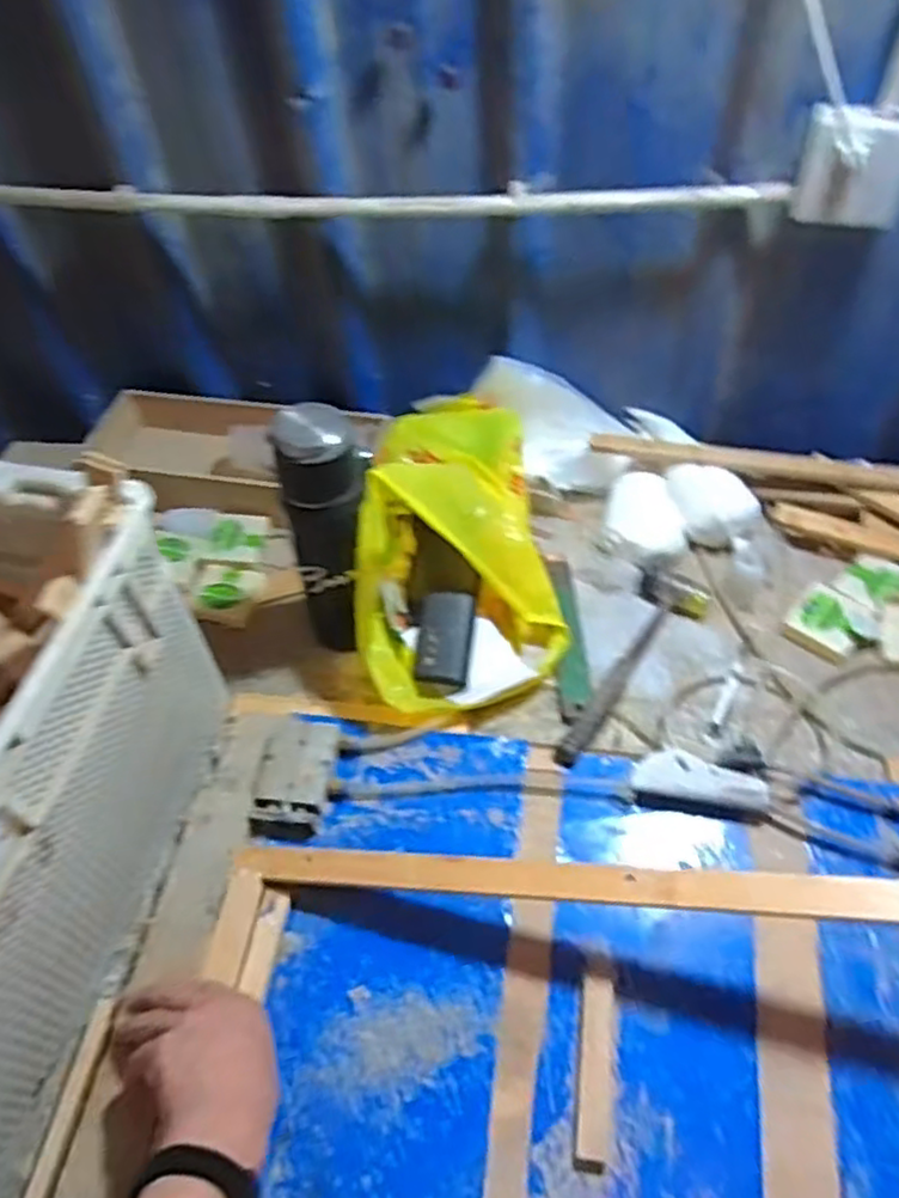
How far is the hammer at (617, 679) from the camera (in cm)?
83.6
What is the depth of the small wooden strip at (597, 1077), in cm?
61.7
